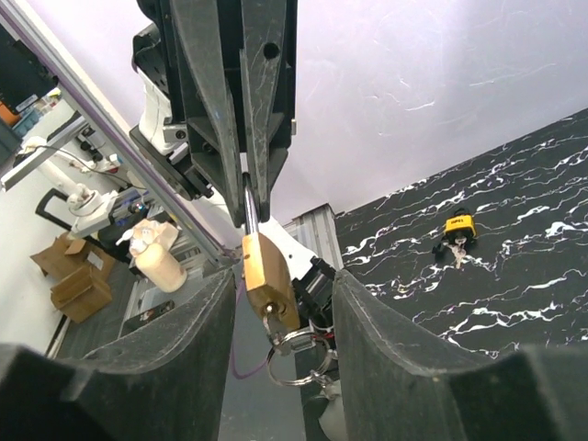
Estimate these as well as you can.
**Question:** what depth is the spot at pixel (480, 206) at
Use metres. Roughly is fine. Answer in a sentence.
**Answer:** The image puts the spot at pixel (480, 206) at a depth of 0.8 m.

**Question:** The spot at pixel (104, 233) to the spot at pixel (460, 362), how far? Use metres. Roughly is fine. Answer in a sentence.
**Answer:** The spot at pixel (460, 362) lies at a distance from the spot at pixel (104, 233) of about 1.6 m.

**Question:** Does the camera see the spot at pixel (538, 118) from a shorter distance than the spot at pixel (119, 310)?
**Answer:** Yes

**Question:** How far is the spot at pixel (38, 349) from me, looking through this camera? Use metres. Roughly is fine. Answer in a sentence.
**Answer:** The spot at pixel (38, 349) is at a depth of 2.3 m.

